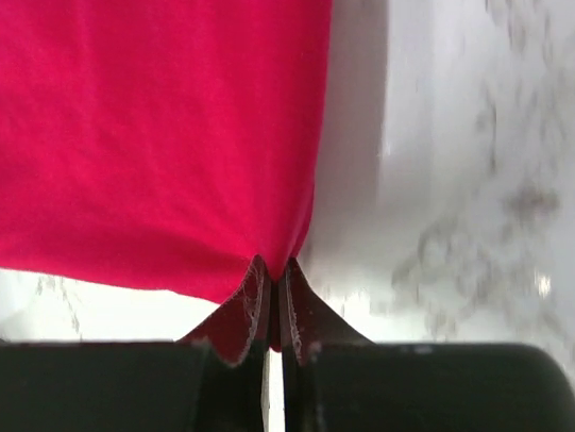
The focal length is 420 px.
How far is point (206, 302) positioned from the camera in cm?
20.7

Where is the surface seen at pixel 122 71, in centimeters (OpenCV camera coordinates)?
(-6.3, -5.5, 15.7)

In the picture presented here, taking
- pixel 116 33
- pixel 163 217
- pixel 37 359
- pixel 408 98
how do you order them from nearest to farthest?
pixel 37 359, pixel 408 98, pixel 116 33, pixel 163 217

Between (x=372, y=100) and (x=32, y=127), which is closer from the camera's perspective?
(x=372, y=100)

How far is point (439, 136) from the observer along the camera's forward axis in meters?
0.119

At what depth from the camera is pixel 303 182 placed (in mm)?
139

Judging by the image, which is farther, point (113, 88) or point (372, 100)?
point (113, 88)

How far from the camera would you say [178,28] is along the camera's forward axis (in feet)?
0.459

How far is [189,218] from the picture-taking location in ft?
0.561

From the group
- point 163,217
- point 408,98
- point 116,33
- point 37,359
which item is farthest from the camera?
point 163,217

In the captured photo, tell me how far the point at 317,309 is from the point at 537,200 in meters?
0.069

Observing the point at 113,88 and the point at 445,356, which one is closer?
the point at 445,356

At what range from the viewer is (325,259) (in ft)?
0.520

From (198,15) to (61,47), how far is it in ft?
0.233

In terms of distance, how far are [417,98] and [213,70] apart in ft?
0.222

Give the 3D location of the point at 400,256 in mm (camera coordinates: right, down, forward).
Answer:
(38, 14, 142)

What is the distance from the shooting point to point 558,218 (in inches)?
4.43

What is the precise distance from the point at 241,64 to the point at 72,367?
0.117 meters

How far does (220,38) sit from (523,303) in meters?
0.126

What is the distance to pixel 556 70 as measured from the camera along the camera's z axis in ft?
0.324

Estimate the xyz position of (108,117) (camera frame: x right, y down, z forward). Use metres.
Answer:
(-0.074, -0.041, 0.169)

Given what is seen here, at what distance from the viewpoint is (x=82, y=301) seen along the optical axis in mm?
279

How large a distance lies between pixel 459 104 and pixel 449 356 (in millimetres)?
95
